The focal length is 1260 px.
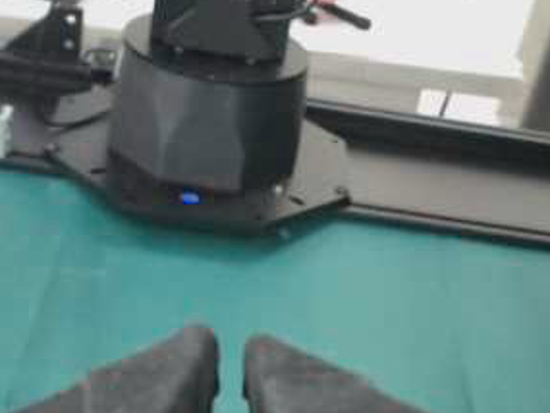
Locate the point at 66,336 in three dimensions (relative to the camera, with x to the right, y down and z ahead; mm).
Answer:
(-112, 70, 668)

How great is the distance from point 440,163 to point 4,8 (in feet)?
1.522

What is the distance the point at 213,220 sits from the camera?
784 millimetres

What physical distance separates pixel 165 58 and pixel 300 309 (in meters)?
0.178

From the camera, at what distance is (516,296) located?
2.631ft

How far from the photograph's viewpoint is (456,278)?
0.809 metres

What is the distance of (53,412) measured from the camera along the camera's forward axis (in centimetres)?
11.3

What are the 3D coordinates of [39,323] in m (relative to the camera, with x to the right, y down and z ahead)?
(-0.127, 0.063, 0.675)

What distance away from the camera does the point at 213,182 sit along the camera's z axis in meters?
0.802

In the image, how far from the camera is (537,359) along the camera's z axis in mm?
737

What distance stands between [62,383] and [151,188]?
7.85 inches

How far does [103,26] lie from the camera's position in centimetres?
111.2

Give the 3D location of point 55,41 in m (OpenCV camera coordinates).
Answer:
(-0.168, -0.126, 0.973)

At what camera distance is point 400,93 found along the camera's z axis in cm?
142.5

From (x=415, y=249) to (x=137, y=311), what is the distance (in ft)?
0.715

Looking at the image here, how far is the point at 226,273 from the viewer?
0.759 metres

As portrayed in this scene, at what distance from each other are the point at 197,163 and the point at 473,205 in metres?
0.223
